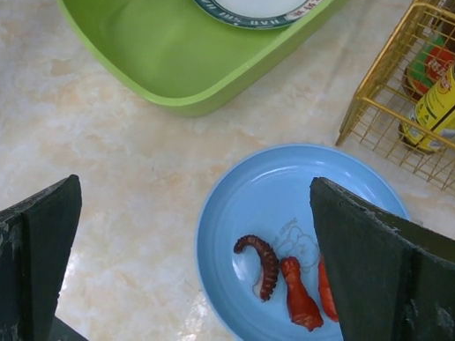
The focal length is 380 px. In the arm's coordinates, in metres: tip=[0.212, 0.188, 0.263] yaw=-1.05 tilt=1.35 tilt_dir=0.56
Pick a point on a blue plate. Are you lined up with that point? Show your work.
Blue plate: pixel (257, 204)
Where the gripper would land if it went straight down: (239, 270)
Gap right in the image ≈ 0.022 m
Gap up in the image ≈ 0.064 m
Image right, in the arm's axes = (cos(yaw), sin(yaw)) = (cos(-1.05), sin(-1.05)) = (0.498, -0.867)
Image up, in the arm's axes = (-sin(yaw), cos(yaw)) = (0.867, 0.498)
Move = gap right × image right + gap up × image up = 0.022 × (0.498, -0.867) + 0.064 × (0.867, 0.498) = (0.066, 0.013) m
Goal = tip + move = (0.212, 0.188) + (0.066, 0.013) = (0.278, 0.201) m
Distance to move = √(0.066² + 0.013²) = 0.067 m
Lined up (within 0.02 m)? 0.067 ≥ 0.02, so no
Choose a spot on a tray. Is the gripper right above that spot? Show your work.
Tray: pixel (187, 59)
Where the gripper would land if it went straight down: (239, 270)
Gap right in the image ≈ -0.056 m
Gap up in the image ≈ 0.252 m
Image right, in the arm's axes = (cos(yaw), sin(yaw)) = (cos(-1.05), sin(-1.05)) = (0.498, -0.867)
Image up, in the arm's axes = (-sin(yaw), cos(yaw)) = (0.867, 0.498)
Move = gap right × image right + gap up × image up = -0.056 × (0.498, -0.867) + 0.252 × (0.867, 0.498) = (0.191, 0.174) m
Goal = tip + move = (0.212, 0.188) + (0.191, 0.174) = (0.403, 0.362) m
Distance to move = √(0.191² + 0.174²) = 0.258 m
Lined up (within 0.02 m)? 0.258 ≥ 0.02, so no
